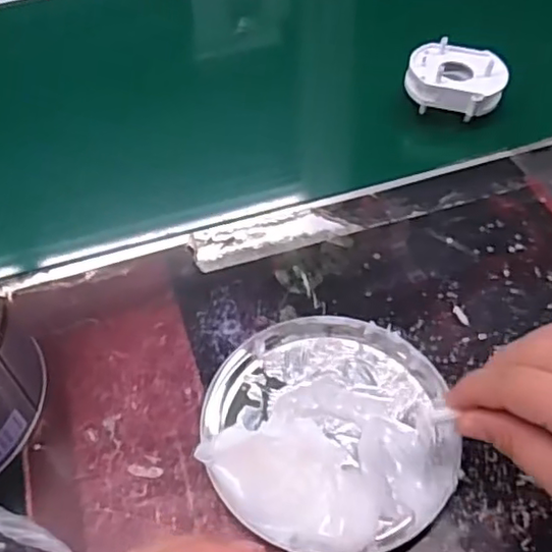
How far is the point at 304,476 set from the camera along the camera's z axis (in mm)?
307

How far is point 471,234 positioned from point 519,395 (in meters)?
0.174

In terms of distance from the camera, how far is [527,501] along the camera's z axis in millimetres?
319

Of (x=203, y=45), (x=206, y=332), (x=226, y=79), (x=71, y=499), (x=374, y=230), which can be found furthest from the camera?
(x=226, y=79)

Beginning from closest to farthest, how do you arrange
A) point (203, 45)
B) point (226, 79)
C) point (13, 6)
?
point (13, 6) < point (203, 45) < point (226, 79)

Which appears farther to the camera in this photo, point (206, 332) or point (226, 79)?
point (226, 79)

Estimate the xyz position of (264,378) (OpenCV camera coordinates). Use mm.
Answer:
(-7, 58, 364)

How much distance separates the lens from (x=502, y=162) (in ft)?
1.540

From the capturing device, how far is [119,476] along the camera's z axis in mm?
332

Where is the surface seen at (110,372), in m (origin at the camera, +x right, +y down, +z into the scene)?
(-0.097, 0.056, 0.371)

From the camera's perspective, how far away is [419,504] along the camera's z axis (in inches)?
12.35

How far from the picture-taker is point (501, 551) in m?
0.307

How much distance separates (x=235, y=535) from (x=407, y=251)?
20.6cm

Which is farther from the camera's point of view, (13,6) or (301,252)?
(13,6)

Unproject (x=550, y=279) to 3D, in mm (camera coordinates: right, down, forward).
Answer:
(165, 2, 403)

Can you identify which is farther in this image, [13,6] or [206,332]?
[13,6]

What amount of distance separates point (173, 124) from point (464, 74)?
515mm

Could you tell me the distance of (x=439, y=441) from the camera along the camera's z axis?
1.094ft

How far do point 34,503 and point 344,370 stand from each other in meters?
0.179

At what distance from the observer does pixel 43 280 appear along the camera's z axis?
1.375ft

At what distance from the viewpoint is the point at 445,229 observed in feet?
1.414

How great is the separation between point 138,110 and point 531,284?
0.628 metres

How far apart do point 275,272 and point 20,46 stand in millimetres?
512
